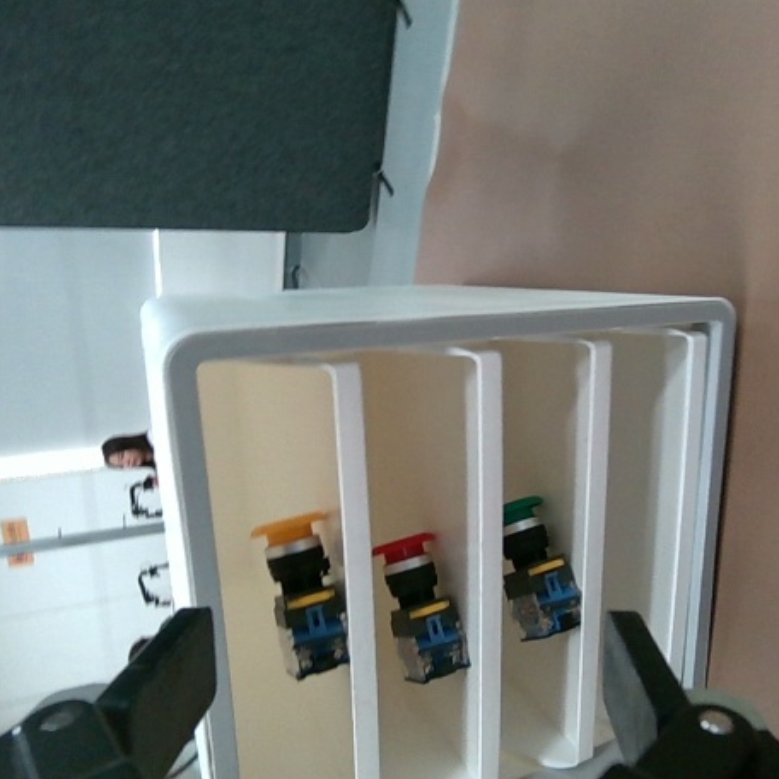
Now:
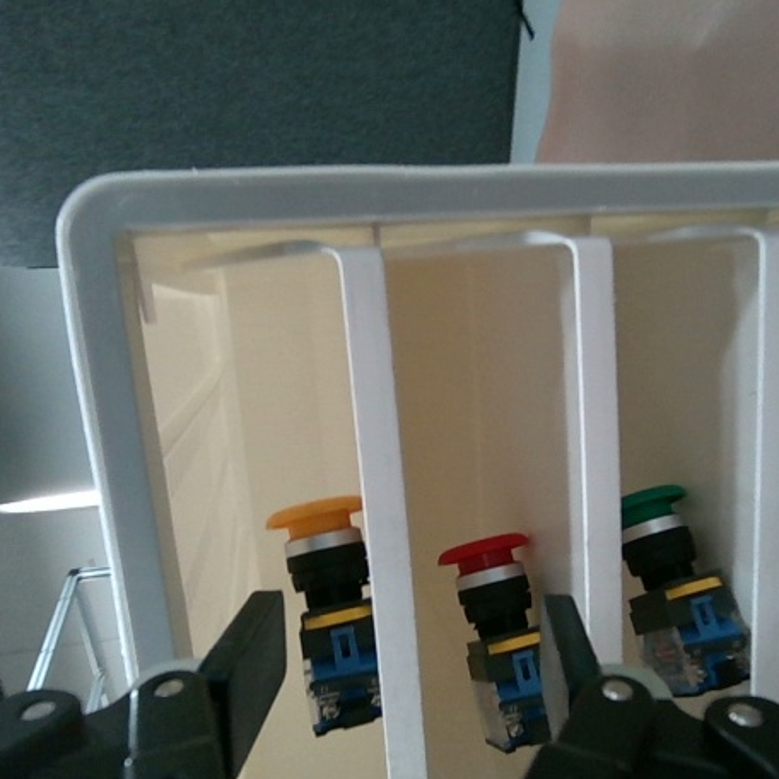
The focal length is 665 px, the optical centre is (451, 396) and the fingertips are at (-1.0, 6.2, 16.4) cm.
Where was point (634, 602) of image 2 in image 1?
[507, 577]
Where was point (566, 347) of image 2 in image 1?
[468, 414]
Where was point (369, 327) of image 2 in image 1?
[350, 414]
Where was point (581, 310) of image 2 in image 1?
[482, 397]
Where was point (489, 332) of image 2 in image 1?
[412, 394]
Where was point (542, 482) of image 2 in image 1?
[446, 496]
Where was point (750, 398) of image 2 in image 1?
[584, 443]
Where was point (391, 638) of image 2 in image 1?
[358, 611]
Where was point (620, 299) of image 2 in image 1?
[505, 386]
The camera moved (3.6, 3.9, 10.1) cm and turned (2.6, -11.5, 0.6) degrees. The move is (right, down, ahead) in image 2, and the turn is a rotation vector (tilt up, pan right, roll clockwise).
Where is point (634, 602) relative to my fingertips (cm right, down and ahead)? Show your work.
Same point in image 1: (507, 577)
Lens distortion: small, but the shift is too small to rely on once the turn is undone
Depth ~ 27.0 cm
Right of the camera = (x - centre x) * depth / focal length = (634 - 451) * 27.0 / 665 = 7.4 cm
Down from the camera = (y - centre y) * depth / focal length = (602 - 396) * 27.0 / 665 = 8.4 cm
Offset = (right, down, depth) - fingertips = (7.4, 8.4, 27.0) - (-1.0, 6.2, 16.4) = (8.4, 2.2, 10.6) cm
Between the fingers? no
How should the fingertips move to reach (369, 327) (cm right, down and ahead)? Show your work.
Same point in image 1: (350, 414)
Lens distortion: small
With the camera's turn undone = (350, 414) rotated by (-2.6, 11.5, -0.6) degrees = (485, 444)
Disparity in y = 444 - 327 = 117 px
Pixels from centre = 444 - 396 = 48 px
Depth = (focal length * move down - pixels from centre * move ahead) / disparity = (665 * 3.9 - 48 * 10.1) / 117 = (2593.5 - 484.8) / 117 = 2108.7 / 117 = 18.0 cm
Right of the camera = (x - centre x) * depth / focal length = (369 - 451) * 18.0 / 665 = -2.2 cm
Down from the camera = (y - centre y) * depth / focal length = (327 - 396) * 18.0 / 665 = -1.9 cm
Offset = (right, down, depth) - fingertips = (-2.2, -1.9, 18.0) - (-1.0, 6.2, 16.4) = (-1.2, -8.1, 1.6) cm
Between the fingers? no
